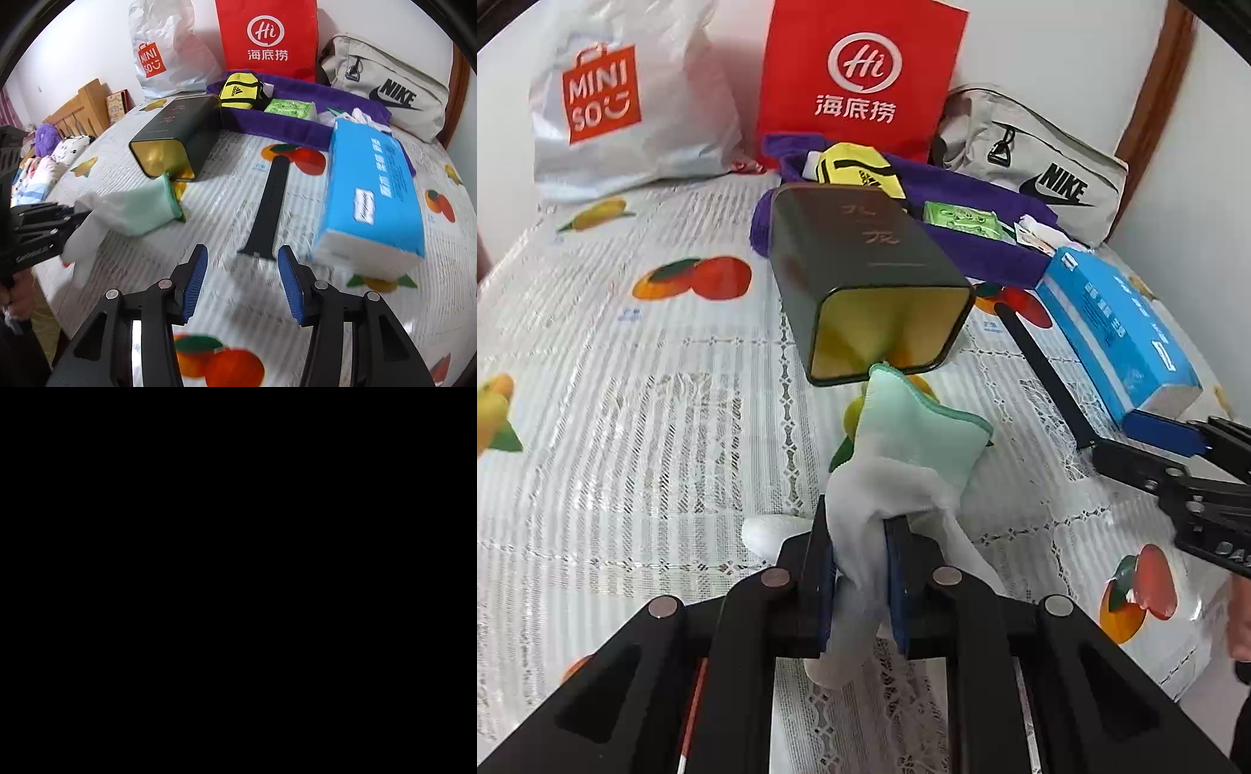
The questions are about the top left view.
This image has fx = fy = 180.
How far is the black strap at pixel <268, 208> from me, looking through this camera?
~17.7 cm.
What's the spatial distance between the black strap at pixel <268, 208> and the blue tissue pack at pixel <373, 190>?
~9.9 cm.
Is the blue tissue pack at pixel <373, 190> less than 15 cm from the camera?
Yes.
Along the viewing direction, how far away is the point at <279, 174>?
~20.5 cm.
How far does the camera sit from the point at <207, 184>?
~20.4 cm.
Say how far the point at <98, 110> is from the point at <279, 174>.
~97.1 cm.
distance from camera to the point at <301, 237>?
~15.6 cm.
